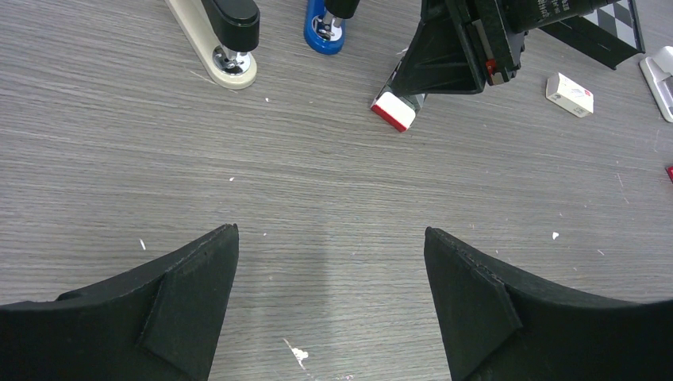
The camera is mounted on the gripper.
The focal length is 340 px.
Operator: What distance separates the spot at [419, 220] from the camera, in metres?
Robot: 0.286 metres
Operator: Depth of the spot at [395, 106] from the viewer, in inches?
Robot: 11.5 inches
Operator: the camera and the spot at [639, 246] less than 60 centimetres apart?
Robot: yes
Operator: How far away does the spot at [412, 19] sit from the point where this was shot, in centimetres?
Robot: 35.9 centimetres
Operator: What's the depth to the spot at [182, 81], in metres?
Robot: 0.249 metres
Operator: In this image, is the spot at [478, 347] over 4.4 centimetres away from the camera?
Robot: yes
